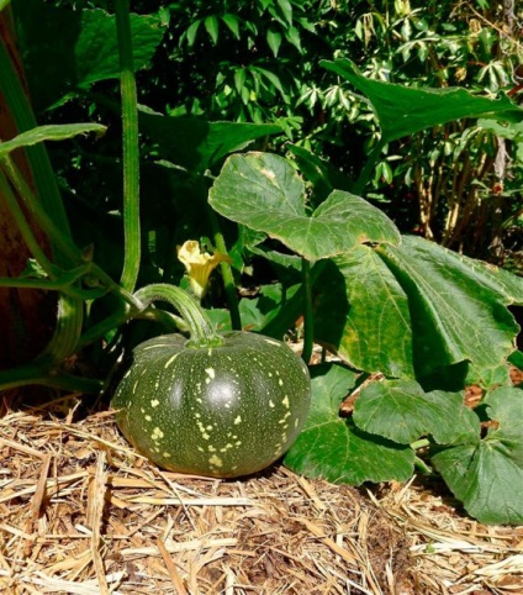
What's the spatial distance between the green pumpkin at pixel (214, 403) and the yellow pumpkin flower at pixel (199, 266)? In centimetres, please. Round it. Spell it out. Nineteen centimetres.
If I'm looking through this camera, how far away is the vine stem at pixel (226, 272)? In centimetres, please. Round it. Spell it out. One hundred thirty-two centimetres.
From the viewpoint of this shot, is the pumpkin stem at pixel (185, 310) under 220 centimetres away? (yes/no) Yes.
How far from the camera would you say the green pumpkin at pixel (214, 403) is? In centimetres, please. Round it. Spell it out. One hundred nine centimetres.
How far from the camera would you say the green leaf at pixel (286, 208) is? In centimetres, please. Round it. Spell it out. One hundred twenty centimetres.
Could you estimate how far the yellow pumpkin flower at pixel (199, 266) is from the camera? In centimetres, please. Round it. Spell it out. One hundred twenty-two centimetres.
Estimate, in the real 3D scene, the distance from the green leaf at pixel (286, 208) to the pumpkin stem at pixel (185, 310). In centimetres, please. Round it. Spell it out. Sixteen centimetres.
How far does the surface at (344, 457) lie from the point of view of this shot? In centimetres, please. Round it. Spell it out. One hundred twenty centimetres.
